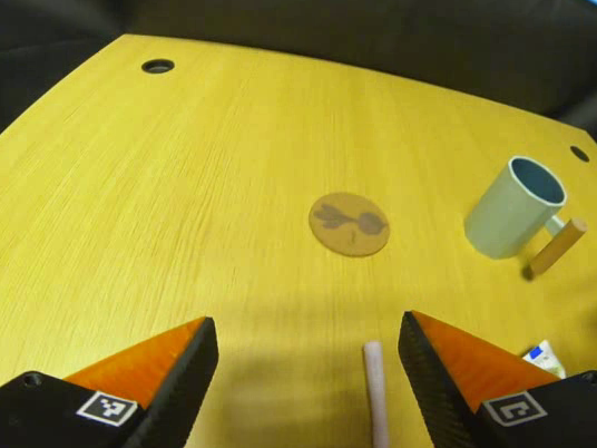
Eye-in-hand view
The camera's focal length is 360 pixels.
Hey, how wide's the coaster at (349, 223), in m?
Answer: around 0.080 meters
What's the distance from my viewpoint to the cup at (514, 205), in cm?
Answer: around 29.7 centimeters
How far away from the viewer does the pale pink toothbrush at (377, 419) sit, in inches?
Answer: around 7.6 inches
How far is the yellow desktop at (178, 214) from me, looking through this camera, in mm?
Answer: around 311 millimeters
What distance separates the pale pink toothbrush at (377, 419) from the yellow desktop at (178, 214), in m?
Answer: around 0.257 meters
